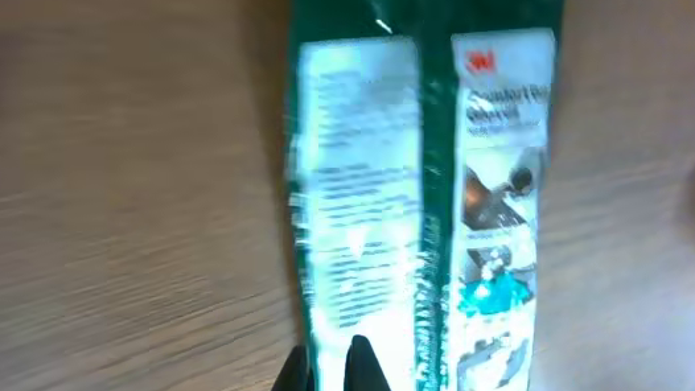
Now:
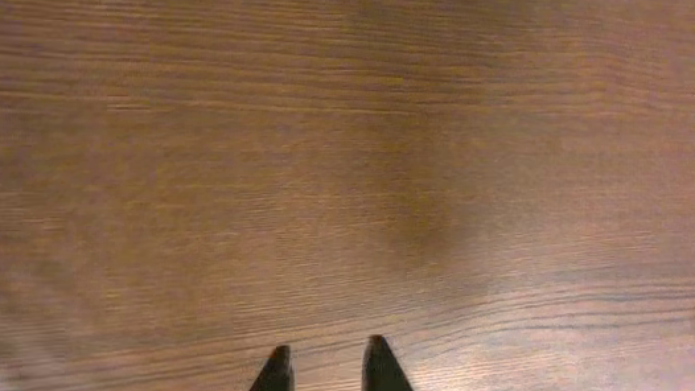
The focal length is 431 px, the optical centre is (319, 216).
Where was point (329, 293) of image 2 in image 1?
[174, 274]
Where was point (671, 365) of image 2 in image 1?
[646, 271]
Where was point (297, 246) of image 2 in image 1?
[97, 208]
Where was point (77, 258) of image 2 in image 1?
out of view
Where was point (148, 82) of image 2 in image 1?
out of view
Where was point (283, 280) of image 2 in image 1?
[85, 268]
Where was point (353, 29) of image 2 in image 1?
out of view
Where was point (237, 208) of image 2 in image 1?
out of view
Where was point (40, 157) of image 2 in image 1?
out of view
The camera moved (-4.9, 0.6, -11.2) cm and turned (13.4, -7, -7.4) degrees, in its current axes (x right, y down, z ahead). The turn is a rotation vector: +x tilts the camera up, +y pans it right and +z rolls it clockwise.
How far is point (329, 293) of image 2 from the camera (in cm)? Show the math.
Same point in image 1: (174, 274)
Lens distortion: small
Corrected for the turn = (174, 274) rotated by (-13.4, 7, 7.4) degrees = (211, 361)
Disparity in x = 211 - 329 = -118 px
Pixels from centre = 211 - 319 = -108 px
Depth = (focal length * move right - pixels from centre * move ahead) / disparity = (431 * (-4.9) - (-108) * (-11.2)) / (-118) = (-2111.9 - 1209.6) / (-118) = -3321.5 / (-118) = 28.1 cm
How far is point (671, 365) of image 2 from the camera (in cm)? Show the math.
Same point in image 1: (646, 271)
Lens distortion: small
Corrected for the turn = (646, 271) rotated by (-13.4, 7, 7.4) degrees = (750, 447)
Disparity in y = 447 - 365 = 82 px
Pixels from centre = 447 - 216 = 231 px
Depth = (focal length * move down - pixels from centre * move ahead) / disparity = (431 * 0.6 - 231 * (-11.2)) / 82 = (258.6 - (-2587.2)) / 82 = 2845.8 / 82 = 34.7 cm
